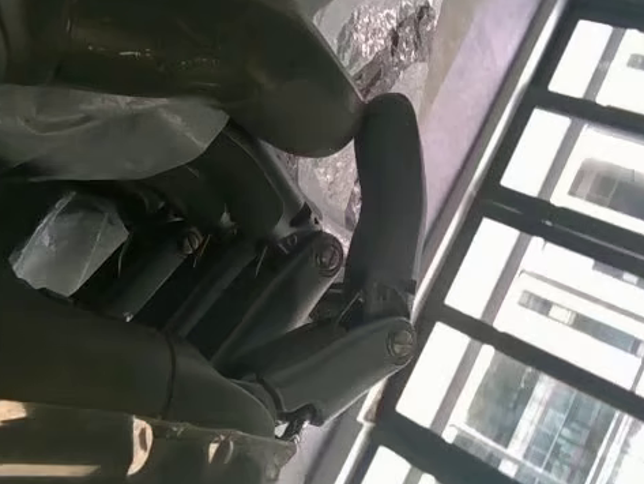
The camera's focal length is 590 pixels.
Relative to the camera, the surface at (545, 100) sits at a depth of 264 centimeters.
The vector from the surface at (523, 368) to the surface at (489, 336) has a length of 19 centimeters.
Along the camera's viewing axis, the surface at (507, 141) is 263 centimeters out.
Relative to the camera, the surface at (449, 213) sits at a depth of 241 centimeters.
From the viewpoint of this photo, the surface at (595, 229) is 239 centimeters away.
The range from the camera to the surface at (489, 336) is 249 centimeters.
From where the picture was taken, the surface at (523, 368) is about 240 centimeters away.
The distance from the surface at (507, 141) to the surface at (541, 138) is 16 centimeters.
